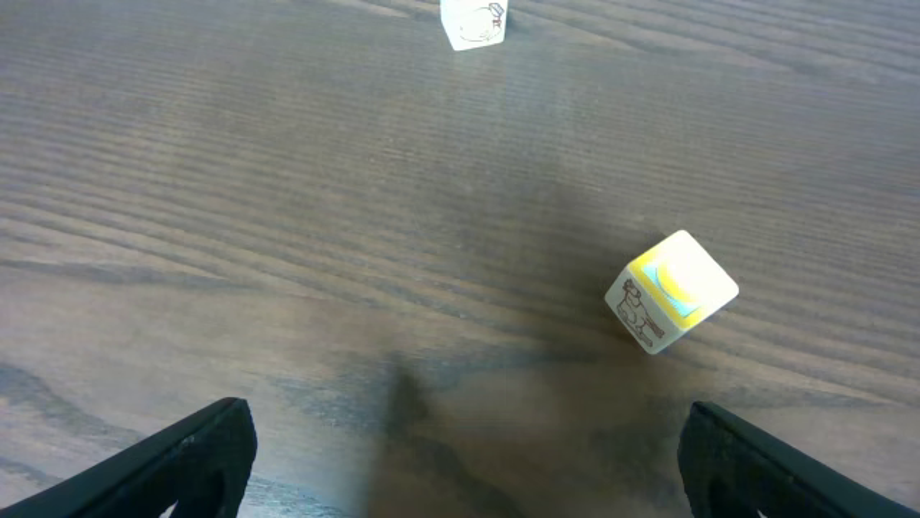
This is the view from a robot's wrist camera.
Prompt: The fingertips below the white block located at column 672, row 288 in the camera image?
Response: Yes.

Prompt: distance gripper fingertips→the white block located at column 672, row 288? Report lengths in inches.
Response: About 4.0 in from the white block located at column 672, row 288.

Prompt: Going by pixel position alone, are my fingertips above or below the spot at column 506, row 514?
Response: In the picture, the fingertips are above the spot at column 506, row 514.

